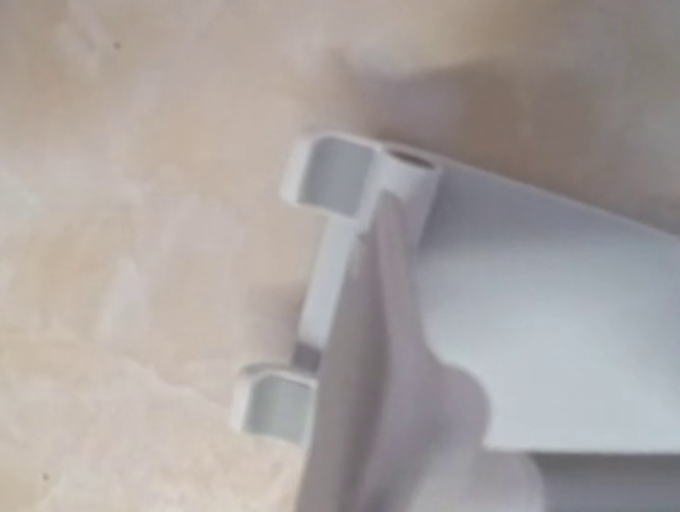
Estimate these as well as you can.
> Which is closer to where the photo was taken from, the surface at (x=180, y=447) or the surface at (x=576, y=507)?
The surface at (x=576, y=507)
> What's the z-distance of the surface at (x=117, y=278) from the camera? Round it.
About 22cm
> Tell me the distance from the viewpoint to the surface at (x=139, y=338). Round it.
About 23cm
